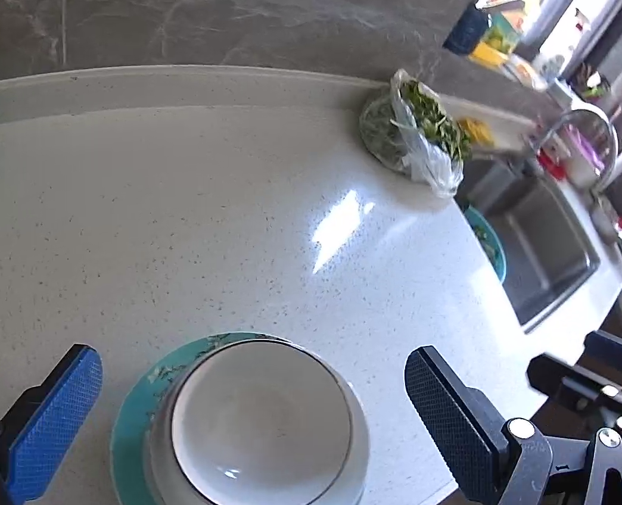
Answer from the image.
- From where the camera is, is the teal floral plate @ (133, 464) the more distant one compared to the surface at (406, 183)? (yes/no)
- no
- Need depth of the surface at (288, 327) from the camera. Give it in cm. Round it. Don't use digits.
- thirty-eight centimetres
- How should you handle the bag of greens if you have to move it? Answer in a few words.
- Gently, without crushing the leaves.
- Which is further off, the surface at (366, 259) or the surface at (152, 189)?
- the surface at (366, 259)
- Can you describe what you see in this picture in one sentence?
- My gripper is open above a speckled pale kitchen counter with white bowls on a teal patterned plate, and beyond them are a plastic bag of leafy greens and a sink.
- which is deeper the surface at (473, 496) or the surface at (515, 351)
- the surface at (515, 351)
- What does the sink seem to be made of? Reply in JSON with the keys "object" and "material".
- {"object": "sink", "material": "stainless steel"}
